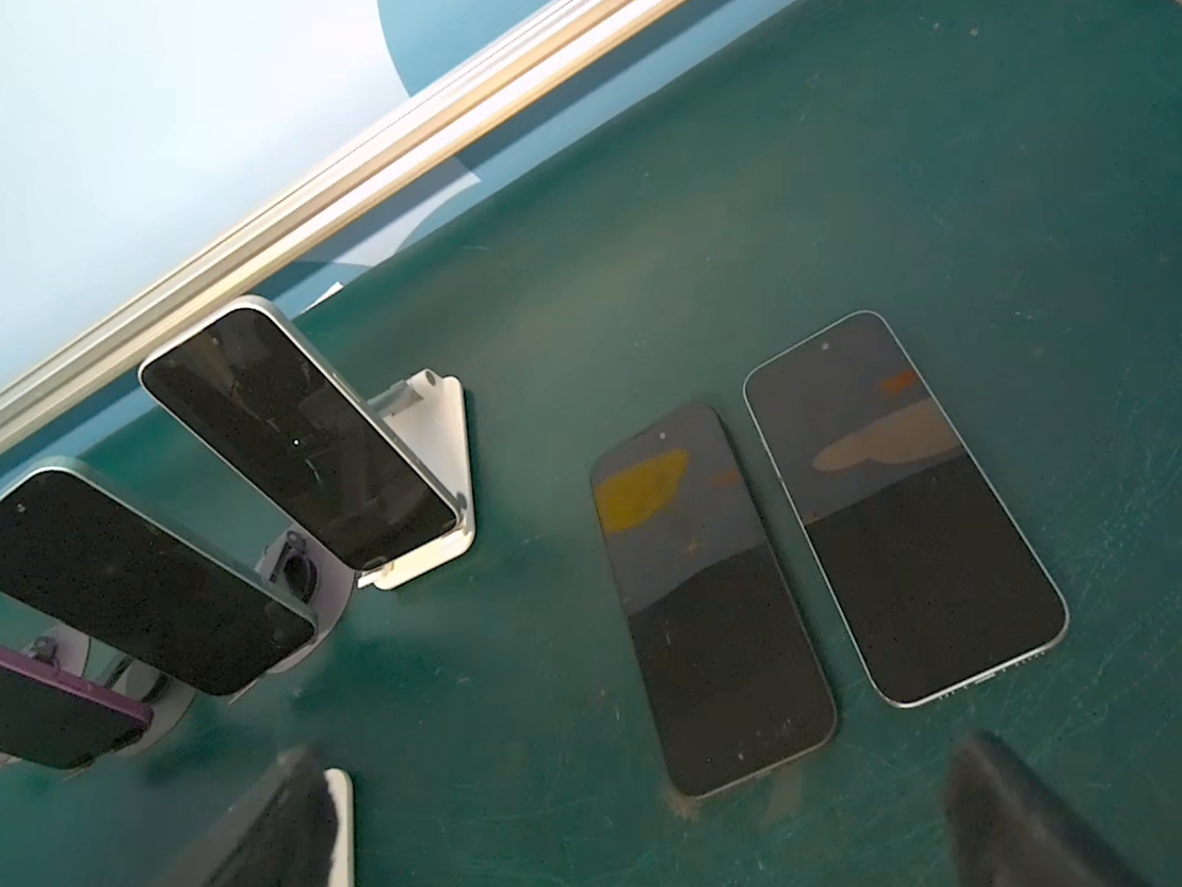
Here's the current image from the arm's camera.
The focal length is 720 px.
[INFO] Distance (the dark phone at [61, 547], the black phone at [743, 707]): 29.3 centimetres
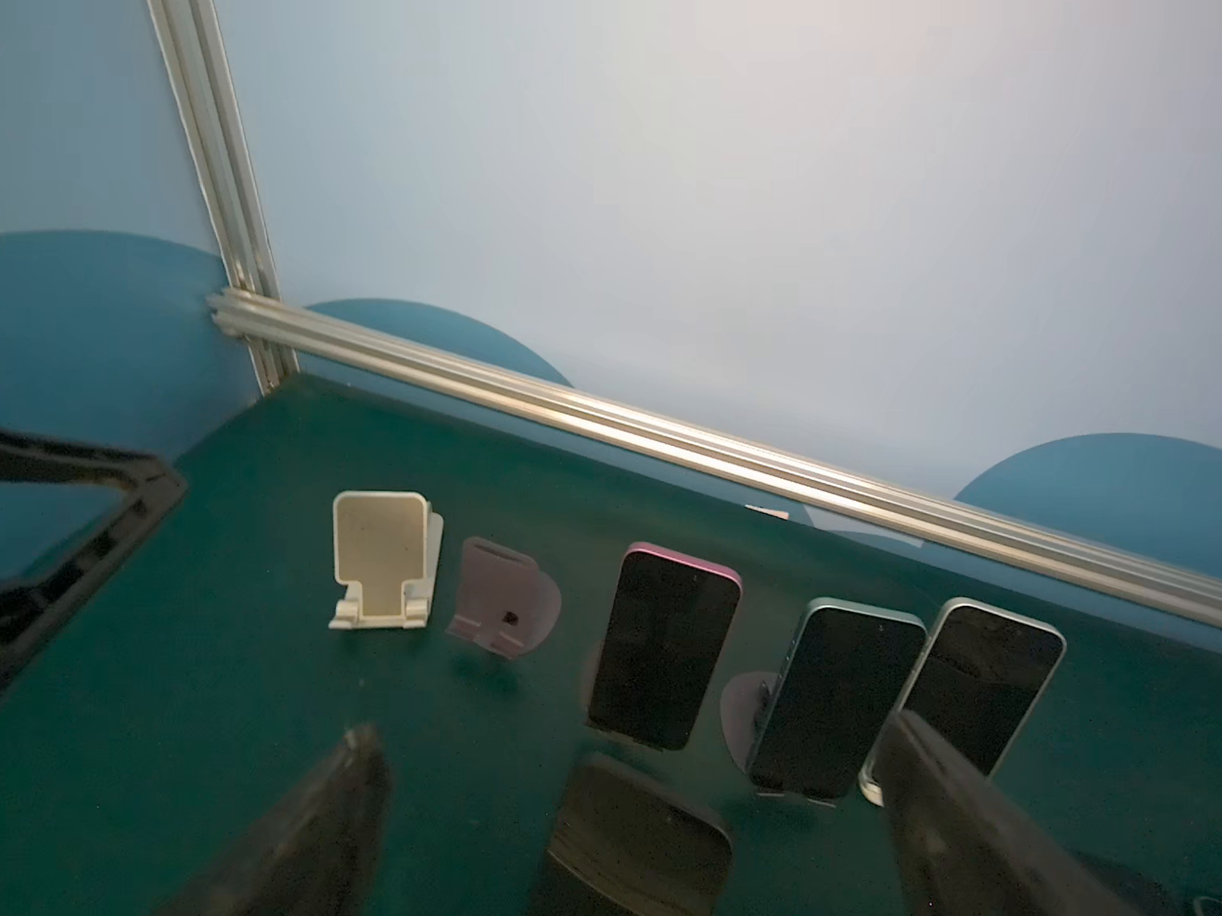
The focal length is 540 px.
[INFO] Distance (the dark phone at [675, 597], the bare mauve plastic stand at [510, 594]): 14.0 centimetres
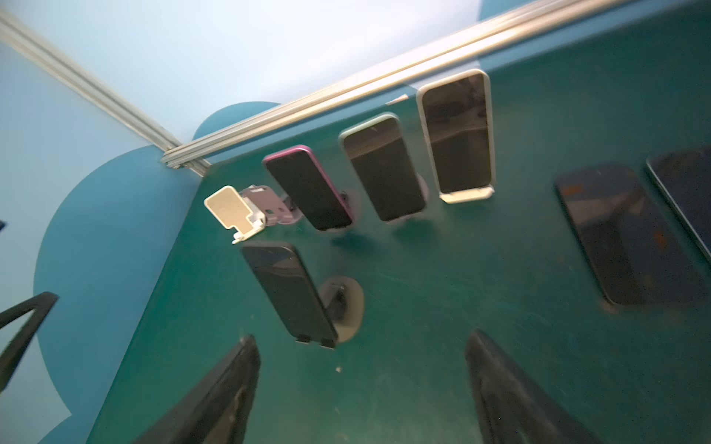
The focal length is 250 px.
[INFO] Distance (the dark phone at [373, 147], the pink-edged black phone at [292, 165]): 10.5 centimetres
